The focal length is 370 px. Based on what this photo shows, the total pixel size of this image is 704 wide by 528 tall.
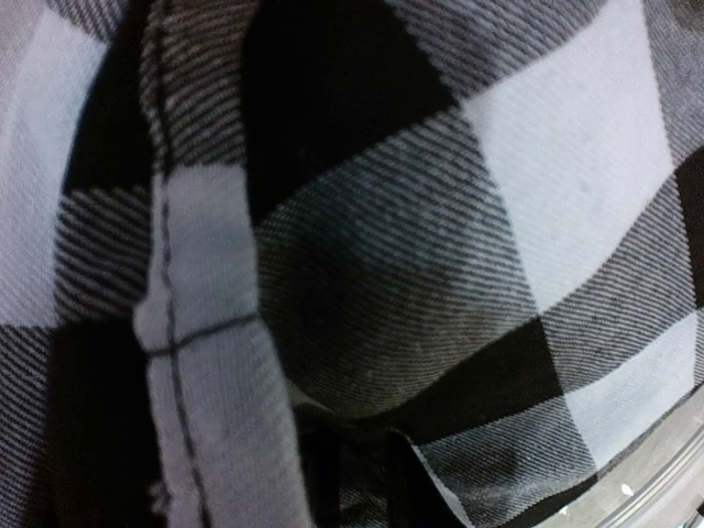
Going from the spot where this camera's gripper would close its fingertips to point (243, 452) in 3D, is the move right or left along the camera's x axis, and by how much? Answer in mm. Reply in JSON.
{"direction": "left", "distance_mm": 17}

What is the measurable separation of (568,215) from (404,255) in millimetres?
34

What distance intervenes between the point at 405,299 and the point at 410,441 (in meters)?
0.042

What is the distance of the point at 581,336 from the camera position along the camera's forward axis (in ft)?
0.241

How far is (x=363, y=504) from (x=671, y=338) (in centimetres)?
9.7

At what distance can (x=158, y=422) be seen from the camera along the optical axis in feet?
0.171

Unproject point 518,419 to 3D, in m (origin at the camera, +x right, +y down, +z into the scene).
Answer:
(0.042, 0.040, 0.082)

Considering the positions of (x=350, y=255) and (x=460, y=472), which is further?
(x=460, y=472)

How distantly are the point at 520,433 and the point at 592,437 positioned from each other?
26 mm

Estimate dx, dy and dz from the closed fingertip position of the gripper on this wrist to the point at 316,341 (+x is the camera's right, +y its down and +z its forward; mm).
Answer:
(-6, -38, -26)

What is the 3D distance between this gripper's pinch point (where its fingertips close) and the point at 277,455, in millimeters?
47

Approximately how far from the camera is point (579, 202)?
0.062 m

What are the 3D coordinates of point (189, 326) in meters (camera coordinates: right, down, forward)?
(-0.024, 0.010, 0.052)

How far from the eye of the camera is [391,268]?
62 millimetres

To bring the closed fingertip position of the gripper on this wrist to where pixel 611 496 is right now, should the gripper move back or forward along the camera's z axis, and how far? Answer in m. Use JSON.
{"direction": "forward", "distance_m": 0.087}

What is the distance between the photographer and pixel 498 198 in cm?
5.9

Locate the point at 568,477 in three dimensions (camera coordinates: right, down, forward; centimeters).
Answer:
(6.6, 6.7, 8.7)

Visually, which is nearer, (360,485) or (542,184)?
(542,184)

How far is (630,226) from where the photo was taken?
0.068m

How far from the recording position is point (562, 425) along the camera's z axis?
3.20 inches

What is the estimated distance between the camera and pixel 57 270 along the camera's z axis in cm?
5.1

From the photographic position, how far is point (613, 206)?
6.5 centimetres

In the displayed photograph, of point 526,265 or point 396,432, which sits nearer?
point 526,265

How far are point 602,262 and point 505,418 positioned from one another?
0.144 feet
